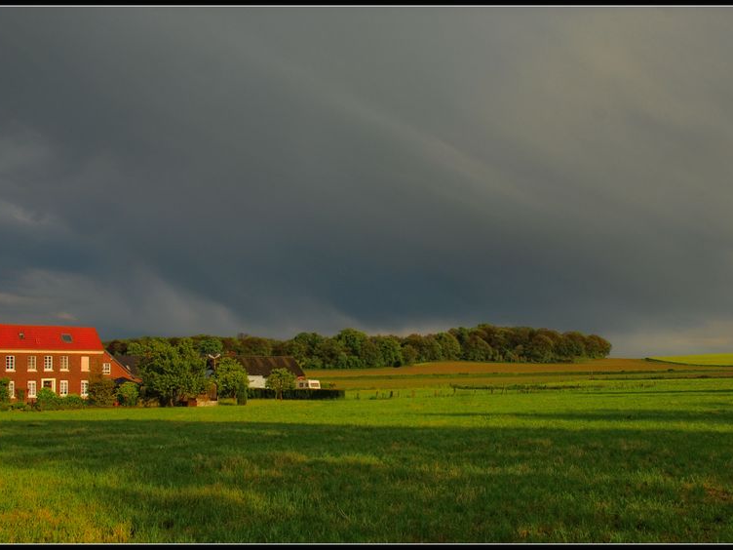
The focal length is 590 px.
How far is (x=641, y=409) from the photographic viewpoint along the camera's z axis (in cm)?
3837

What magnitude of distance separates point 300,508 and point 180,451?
10.5m

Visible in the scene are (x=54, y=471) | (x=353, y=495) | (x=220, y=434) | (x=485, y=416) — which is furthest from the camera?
(x=485, y=416)

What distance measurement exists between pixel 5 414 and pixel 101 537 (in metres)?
48.1

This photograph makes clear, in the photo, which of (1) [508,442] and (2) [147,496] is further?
(1) [508,442]

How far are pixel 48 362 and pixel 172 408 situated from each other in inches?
1022

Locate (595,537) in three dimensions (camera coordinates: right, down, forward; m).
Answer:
(3.60, 4.13, 9.35)

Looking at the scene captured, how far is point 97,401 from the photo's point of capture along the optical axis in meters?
61.8

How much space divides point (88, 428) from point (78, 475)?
1798cm

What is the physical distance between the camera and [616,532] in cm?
956

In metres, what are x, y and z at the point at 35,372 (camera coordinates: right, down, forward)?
(-41.33, 12.12, 74.05)

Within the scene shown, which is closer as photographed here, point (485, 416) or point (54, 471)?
point (54, 471)

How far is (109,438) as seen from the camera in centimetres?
2604

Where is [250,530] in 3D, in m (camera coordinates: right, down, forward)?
(-1.95, 4.27, 9.94)

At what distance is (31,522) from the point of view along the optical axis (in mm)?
10823

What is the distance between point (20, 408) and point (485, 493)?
195 feet

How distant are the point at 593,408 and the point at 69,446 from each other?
105 ft

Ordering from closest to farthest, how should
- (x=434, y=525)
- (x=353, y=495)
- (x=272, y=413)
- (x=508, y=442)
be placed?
(x=434, y=525) < (x=353, y=495) < (x=508, y=442) < (x=272, y=413)

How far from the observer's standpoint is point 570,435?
2395 cm

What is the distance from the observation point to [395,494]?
12556 mm

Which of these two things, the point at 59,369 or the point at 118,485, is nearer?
the point at 118,485

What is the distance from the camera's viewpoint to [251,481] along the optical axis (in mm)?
14365

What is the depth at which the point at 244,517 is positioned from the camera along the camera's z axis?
10.8 m
